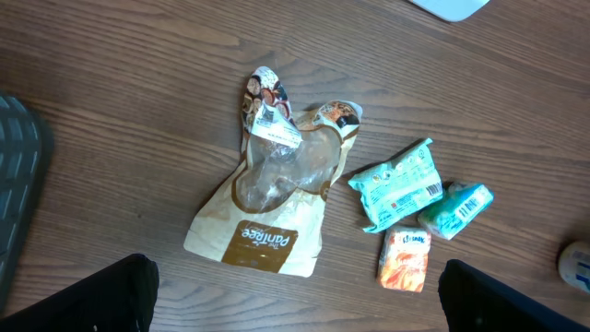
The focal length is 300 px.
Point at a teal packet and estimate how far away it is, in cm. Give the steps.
Location: (398, 185)
Edges: (386, 162), (411, 212)
Size in the image = √((411 - 386)² + (212 - 162)²) = 56 px
Physical size ≈ 6.9 cm
Distance = focal length · physical size / size in the image = 300 · 6.9 / 56 = 37.0 cm
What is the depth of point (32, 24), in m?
0.297
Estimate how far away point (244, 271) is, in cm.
35.4
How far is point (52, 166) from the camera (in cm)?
31.0
